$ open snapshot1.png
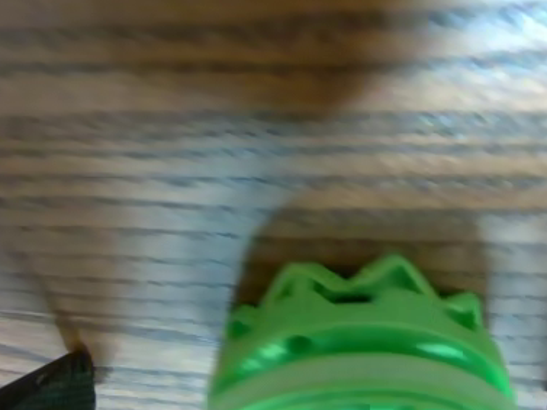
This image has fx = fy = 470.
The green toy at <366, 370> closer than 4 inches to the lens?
yes
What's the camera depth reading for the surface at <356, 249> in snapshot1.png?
3.0 inches
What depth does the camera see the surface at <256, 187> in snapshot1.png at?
2.8 inches
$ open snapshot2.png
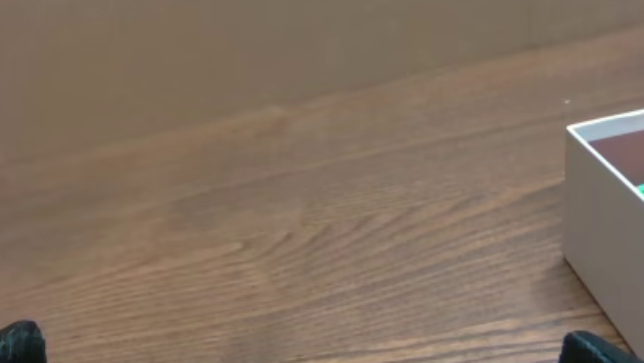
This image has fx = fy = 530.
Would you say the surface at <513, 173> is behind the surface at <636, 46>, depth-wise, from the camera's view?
no
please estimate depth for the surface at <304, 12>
21.9 inches
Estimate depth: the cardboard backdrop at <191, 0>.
21.4 inches
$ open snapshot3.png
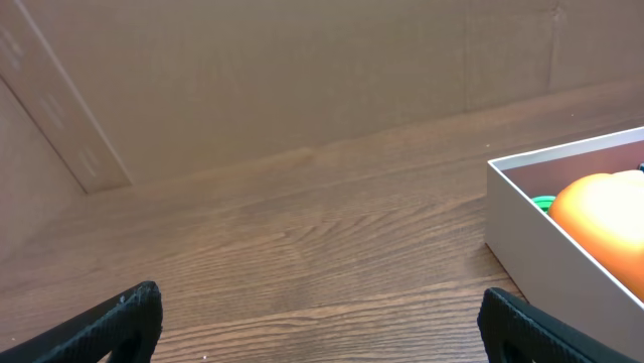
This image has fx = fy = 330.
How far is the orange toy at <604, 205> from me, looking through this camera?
8.2 inches
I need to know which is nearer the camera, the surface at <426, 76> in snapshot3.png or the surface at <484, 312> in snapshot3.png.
the surface at <484, 312> in snapshot3.png
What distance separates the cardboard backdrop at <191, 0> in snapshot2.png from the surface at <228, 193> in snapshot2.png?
8.7 inches
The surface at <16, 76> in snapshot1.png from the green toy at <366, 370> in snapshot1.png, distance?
2.3 inches
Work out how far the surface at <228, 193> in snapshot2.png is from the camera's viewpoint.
18.6 inches
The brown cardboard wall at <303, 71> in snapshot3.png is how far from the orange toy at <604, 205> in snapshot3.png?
17.7 inches
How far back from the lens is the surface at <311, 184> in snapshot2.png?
17.9 inches
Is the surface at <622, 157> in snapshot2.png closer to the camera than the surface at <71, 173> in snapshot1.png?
no
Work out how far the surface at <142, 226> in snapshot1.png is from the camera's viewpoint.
3.1 inches
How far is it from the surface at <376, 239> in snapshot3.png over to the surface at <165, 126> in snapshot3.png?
17.8 inches
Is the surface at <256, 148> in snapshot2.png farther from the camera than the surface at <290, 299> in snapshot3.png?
yes
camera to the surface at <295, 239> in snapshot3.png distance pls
15.4 inches
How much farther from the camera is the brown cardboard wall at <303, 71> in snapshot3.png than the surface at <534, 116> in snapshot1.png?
19.2 inches
